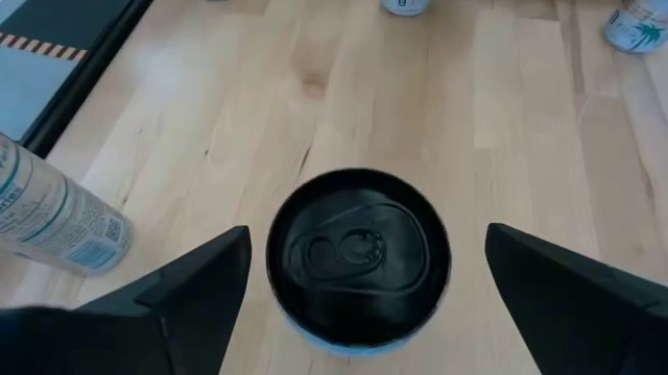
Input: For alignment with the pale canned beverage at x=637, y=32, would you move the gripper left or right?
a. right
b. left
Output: a. right
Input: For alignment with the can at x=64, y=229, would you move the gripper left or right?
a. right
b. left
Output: b. left
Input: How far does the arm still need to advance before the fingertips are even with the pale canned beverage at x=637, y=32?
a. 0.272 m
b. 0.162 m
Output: a. 0.272 m
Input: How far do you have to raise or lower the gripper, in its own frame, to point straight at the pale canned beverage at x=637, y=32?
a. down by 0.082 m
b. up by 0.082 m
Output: b. up by 0.082 m
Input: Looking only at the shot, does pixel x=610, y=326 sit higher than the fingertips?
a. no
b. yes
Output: a. no
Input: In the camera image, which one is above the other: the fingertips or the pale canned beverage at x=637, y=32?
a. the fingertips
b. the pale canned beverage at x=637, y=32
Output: b. the pale canned beverage at x=637, y=32
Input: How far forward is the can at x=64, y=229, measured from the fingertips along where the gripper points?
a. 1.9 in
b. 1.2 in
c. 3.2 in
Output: c. 3.2 in
